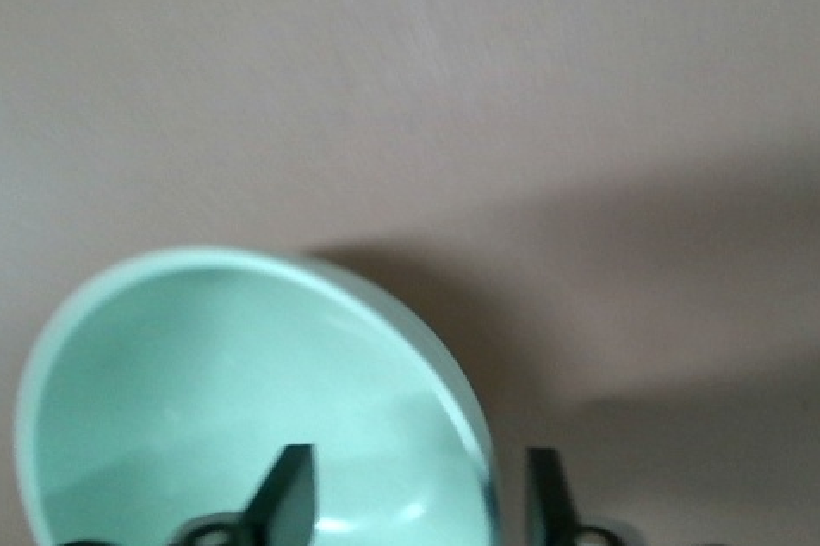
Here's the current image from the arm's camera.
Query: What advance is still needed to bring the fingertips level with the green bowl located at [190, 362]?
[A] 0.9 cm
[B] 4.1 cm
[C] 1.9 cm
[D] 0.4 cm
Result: B
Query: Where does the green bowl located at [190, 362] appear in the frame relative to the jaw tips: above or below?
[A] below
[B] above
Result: B
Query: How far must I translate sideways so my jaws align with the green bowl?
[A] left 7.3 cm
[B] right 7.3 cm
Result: A
